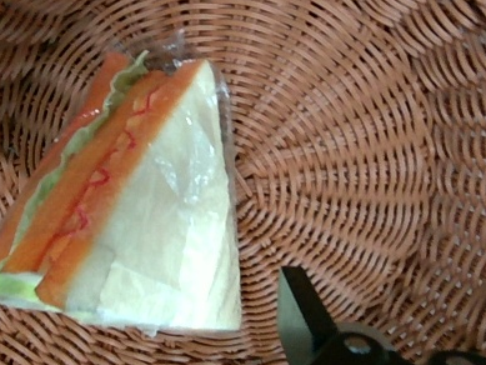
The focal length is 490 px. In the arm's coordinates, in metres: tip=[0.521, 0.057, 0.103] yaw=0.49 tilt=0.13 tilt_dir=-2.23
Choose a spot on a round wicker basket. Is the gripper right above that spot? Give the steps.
Round wicker basket: pixel (372, 13)
Going straight down, the gripper lands at: (139, 274)
Error right in the image ≈ 0.092 m
Error up in the image ≈ 0.085 m
Image right, in the arm's axes = (cos(yaw), sin(yaw)) = (cos(0.49), sin(0.49)) = (0.882, 0.471)
Image up, in the arm's axes = (-sin(yaw), cos(yaw)) = (-0.471, 0.882)
Move = error right · image right + error up · image up = 0.092 · (0.882, 0.471) + 0.085 · (-0.471, 0.882) = (0.041, 0.118) m
Target = tip + move = (0.521, 0.057) + (0.041, 0.118) = (0.562, 0.175) m
Distance to move = √(0.041² + 0.118²) = 0.125 m
Lined up (within 0.02 m)? 0.125 ≥ 0.02, so no
